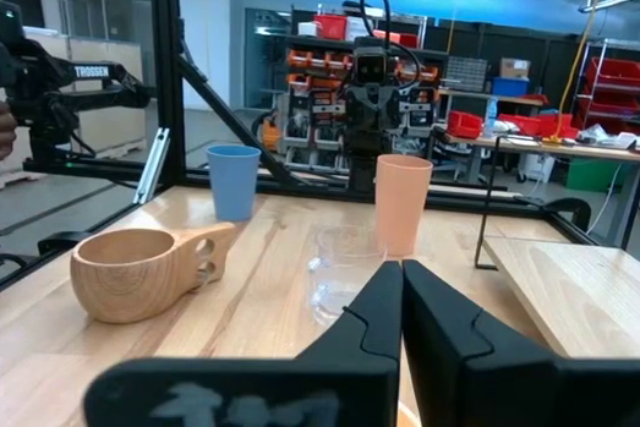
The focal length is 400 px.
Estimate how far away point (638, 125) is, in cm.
396.2
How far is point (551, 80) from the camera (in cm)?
434.8
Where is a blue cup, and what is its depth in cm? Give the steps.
Pixel: (231, 158)
Opposite edges: (211, 182), (256, 182)
Span in pixels = 256 - 211 = 45 px
Real span ≈ 6.6 cm
Depth = focal length * real span / span in pixels = 400 * 6.6 / 45 = 58.7 cm
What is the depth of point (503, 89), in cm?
416.0
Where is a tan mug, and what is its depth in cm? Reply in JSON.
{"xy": [136, 266], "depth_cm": 33.9}
